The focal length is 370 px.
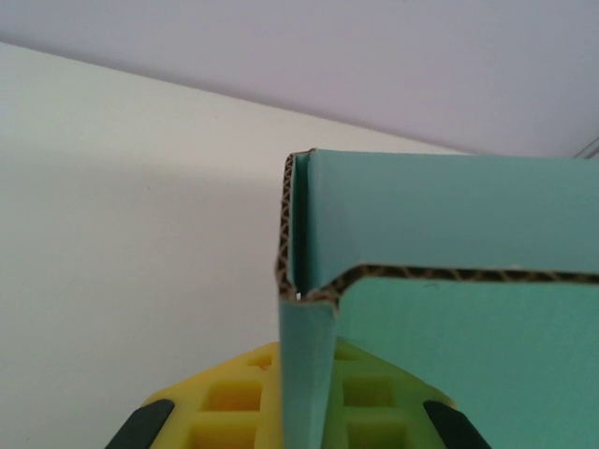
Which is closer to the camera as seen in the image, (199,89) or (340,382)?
(340,382)

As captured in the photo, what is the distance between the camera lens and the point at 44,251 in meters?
0.257

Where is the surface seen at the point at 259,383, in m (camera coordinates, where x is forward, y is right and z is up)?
(0.071, -0.007, -0.031)

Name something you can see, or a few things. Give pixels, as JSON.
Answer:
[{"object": "paper box", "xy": [449, 326]}]

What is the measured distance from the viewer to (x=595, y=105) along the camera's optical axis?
564 mm

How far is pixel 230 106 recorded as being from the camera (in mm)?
448

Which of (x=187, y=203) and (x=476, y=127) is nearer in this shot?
(x=187, y=203)

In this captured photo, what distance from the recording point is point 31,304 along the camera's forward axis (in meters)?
0.233

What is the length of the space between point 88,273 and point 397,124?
44.9 cm

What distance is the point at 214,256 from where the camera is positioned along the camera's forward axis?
1.004ft

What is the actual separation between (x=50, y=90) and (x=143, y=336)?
270 millimetres

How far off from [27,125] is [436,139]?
0.528 metres

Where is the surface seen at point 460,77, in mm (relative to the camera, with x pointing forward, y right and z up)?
(489, 221, 198)

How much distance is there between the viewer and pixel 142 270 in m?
0.275

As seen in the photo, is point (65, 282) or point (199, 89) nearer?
point (65, 282)

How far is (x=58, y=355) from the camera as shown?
0.725 feet

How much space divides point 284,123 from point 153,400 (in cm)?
43.3

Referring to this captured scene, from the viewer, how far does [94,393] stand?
0.216m
